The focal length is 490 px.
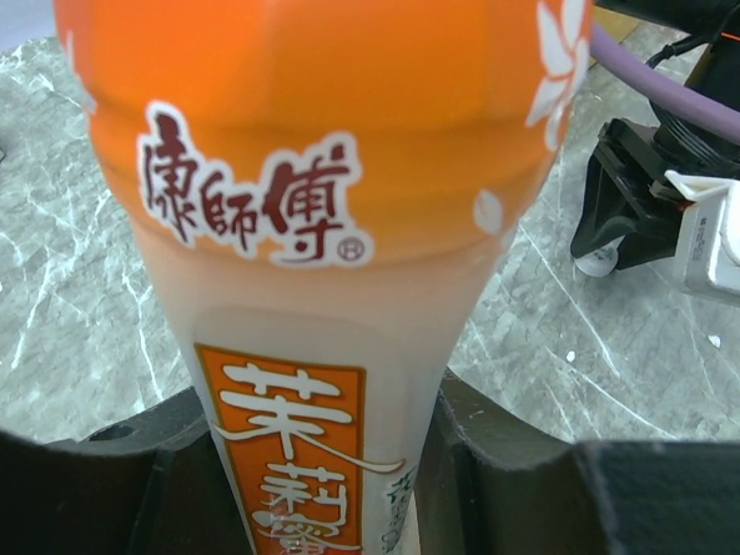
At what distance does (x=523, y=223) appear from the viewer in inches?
15.27

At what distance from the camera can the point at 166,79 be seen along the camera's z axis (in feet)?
0.130

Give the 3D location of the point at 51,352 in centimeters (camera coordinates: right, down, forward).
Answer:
(-20.6, 4.8, 30.9)

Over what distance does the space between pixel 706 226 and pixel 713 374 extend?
0.560 feet

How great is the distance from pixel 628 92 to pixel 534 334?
1.007 feet

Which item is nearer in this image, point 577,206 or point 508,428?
point 508,428

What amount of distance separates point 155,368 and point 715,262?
1.001 ft

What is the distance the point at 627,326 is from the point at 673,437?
77 millimetres

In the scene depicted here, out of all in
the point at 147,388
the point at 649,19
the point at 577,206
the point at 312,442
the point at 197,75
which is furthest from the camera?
the point at 577,206

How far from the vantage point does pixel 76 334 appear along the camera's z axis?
0.317m

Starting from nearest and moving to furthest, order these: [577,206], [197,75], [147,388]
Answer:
[197,75]
[147,388]
[577,206]

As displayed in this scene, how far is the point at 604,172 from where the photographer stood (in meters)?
0.314

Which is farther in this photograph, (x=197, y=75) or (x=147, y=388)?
(x=147, y=388)

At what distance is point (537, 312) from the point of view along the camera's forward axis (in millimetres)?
344

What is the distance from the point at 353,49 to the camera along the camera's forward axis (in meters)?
0.038

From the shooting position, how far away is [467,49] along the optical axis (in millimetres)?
39

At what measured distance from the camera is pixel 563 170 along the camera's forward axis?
0.423m

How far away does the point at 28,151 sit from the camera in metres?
0.405

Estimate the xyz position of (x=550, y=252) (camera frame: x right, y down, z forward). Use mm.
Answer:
(138, -19, 374)

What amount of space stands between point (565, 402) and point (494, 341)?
5.8cm

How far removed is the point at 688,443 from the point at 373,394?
3.8 cm

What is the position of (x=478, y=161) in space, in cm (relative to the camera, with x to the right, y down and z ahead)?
(1.0, -1.1, 4.5)

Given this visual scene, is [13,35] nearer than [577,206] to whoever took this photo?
No
